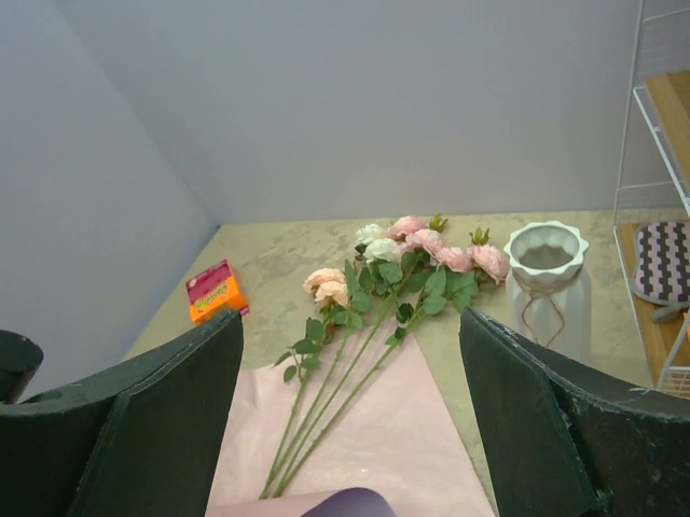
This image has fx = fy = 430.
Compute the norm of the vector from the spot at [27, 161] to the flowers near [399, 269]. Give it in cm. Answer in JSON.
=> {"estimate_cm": 68.8}
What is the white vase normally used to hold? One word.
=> Flowers
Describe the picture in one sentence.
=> Between two dark gripper fingers, artificial-looking pink, white and peach flowers lie on pink paper on a table, with a white vase, a small orange and red packet and a wire shelf nearby.
